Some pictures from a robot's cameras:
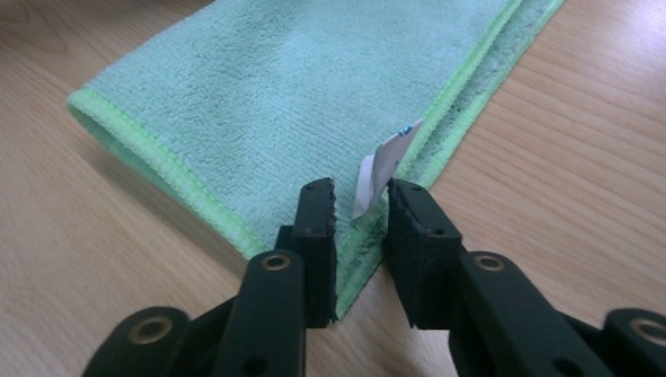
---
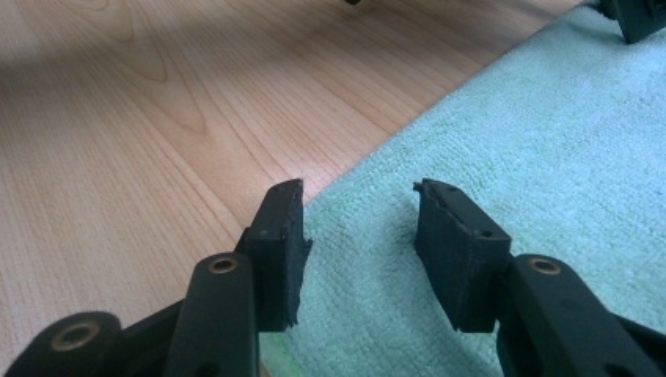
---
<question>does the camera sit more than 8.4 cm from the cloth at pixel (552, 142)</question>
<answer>Yes</answer>
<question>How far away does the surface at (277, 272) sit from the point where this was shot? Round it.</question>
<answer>7 cm</answer>
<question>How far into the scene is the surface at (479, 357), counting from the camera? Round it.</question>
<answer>8 cm</answer>
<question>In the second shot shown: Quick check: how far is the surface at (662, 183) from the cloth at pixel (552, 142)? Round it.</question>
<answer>4 cm</answer>
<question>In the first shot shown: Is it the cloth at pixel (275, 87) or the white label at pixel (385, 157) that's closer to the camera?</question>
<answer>The white label</answer>
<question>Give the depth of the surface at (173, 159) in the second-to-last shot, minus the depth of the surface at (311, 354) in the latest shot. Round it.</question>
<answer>2 cm</answer>
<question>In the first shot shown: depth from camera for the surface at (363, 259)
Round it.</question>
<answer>9 cm</answer>
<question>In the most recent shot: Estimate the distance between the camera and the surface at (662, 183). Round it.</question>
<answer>11 cm</answer>
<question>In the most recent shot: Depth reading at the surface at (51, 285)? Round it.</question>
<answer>11 cm</answer>
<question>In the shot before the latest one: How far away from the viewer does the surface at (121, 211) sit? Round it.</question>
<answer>12 cm</answer>
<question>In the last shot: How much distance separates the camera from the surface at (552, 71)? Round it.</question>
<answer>16 cm</answer>
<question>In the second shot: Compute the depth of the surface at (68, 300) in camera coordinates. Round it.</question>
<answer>10 cm</answer>
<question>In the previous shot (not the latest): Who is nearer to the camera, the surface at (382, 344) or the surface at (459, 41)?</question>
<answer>The surface at (382, 344)</answer>
